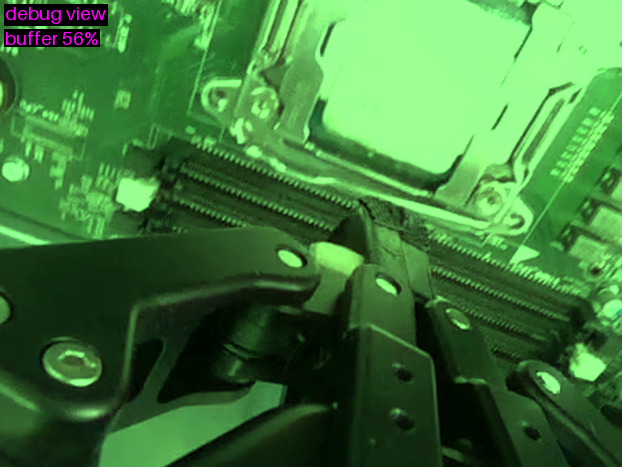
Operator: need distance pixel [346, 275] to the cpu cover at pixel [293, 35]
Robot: Approximately 73 mm.
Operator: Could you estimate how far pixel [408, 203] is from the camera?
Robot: I'd say 193 mm.
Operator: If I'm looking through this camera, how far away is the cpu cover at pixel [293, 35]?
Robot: 168 mm from the camera.
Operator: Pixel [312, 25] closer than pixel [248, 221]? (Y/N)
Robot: Y
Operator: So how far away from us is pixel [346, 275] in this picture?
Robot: 126 mm or so.
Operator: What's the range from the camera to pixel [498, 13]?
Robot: 160 mm or so.
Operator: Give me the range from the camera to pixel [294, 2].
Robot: That's 165 mm.
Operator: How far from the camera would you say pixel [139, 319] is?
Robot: Roughly 83 mm from the viewpoint.
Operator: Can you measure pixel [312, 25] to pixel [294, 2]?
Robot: Looks like 7 mm.
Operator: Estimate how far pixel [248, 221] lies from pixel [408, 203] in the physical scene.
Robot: Roughly 49 mm.
